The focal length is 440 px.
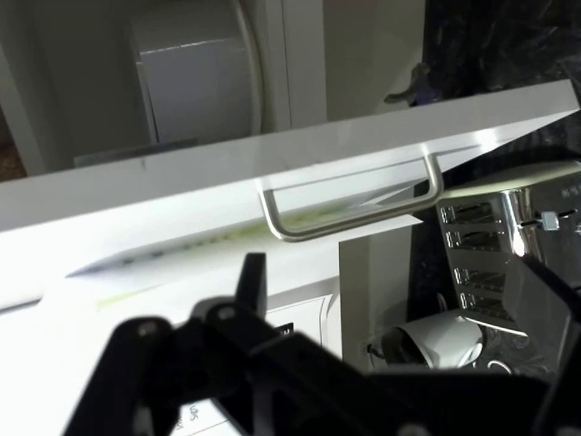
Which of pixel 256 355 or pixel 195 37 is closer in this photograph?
pixel 256 355

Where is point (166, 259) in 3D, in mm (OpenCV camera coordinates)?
(-100, 33, 360)

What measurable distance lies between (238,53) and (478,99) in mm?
361

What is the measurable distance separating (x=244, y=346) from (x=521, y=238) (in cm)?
70.4

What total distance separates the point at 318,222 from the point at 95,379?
6.42 inches

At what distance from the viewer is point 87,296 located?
13.31 inches

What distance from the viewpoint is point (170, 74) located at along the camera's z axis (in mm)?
521

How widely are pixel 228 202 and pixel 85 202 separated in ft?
0.254

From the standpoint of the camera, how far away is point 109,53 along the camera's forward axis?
70.6 cm

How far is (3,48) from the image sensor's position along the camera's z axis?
1.420ft

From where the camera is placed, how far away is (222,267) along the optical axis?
359 mm

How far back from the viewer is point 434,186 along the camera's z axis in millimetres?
254

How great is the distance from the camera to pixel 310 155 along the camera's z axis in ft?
0.656

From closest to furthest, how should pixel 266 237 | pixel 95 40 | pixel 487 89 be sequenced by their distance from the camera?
pixel 266 237
pixel 95 40
pixel 487 89

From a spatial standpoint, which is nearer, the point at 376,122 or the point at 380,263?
the point at 376,122

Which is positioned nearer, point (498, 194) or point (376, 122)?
point (376, 122)

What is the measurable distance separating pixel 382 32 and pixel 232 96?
0.471 meters

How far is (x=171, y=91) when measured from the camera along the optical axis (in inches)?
20.79

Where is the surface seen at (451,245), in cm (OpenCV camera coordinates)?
(31.2, 5.4, 85.5)

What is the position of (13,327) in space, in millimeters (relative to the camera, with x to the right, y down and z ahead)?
(-323, 127, 524)

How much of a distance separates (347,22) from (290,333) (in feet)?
2.780

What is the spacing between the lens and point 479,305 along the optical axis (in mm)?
817

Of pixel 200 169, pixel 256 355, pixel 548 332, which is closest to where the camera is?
pixel 256 355
